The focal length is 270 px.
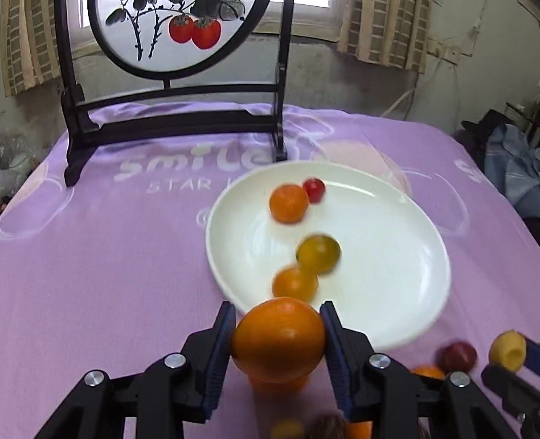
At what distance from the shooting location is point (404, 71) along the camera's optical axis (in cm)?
91.0

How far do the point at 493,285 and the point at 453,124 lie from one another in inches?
45.83

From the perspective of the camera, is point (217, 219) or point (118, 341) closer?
point (118, 341)

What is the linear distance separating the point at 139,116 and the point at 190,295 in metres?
0.32

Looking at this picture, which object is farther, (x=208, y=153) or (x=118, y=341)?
(x=208, y=153)

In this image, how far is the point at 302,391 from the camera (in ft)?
0.59

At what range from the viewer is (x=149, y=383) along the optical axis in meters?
0.06

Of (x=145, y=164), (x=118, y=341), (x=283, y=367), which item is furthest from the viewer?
(x=145, y=164)

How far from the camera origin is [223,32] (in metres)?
0.29

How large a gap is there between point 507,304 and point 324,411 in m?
0.27

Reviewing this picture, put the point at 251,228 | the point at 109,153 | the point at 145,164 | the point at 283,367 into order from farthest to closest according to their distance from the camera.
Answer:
the point at 109,153 > the point at 145,164 > the point at 251,228 > the point at 283,367

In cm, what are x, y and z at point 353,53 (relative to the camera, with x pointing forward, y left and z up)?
(78.2, -27.8, 57.3)

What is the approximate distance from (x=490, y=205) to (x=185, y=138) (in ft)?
1.80

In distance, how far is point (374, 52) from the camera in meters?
0.69

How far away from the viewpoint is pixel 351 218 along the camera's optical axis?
0.32 m

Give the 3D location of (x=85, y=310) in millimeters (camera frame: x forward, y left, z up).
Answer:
(211, 181, -84)

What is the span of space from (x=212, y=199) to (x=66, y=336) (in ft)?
0.75

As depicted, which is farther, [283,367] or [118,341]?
[118,341]

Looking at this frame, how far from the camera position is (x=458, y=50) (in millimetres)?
824

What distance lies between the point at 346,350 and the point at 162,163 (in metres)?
0.38

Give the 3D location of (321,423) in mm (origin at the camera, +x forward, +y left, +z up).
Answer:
(141, -34, -133)

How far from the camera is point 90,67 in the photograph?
2.551ft

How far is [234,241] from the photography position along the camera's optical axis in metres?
0.28
